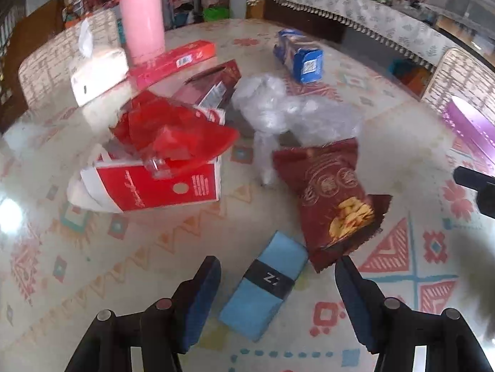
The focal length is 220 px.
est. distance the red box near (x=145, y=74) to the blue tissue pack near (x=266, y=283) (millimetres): 284
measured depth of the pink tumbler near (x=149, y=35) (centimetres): 23
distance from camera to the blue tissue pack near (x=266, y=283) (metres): 0.11
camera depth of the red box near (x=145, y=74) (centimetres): 21
